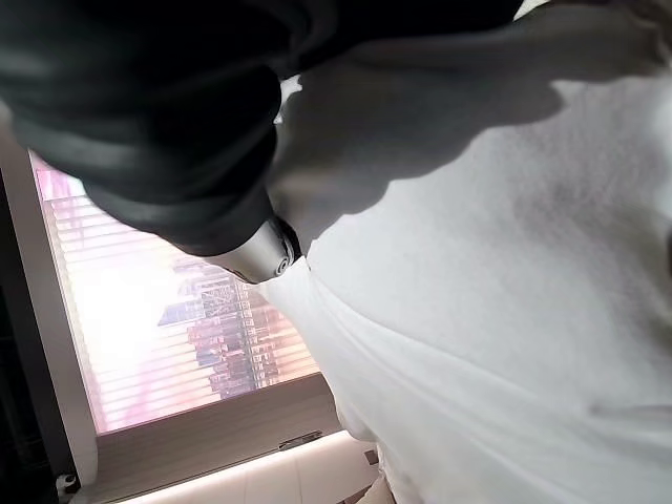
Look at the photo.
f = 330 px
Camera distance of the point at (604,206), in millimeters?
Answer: Approximately 102 millimeters
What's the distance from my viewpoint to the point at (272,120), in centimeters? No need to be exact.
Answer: Approximately 7 centimeters
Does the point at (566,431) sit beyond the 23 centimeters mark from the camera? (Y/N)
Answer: N
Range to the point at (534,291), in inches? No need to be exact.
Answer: Approximately 4 inches
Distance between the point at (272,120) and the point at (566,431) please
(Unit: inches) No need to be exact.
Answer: Approximately 5 inches
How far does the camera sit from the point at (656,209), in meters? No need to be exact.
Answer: Approximately 0.10 meters
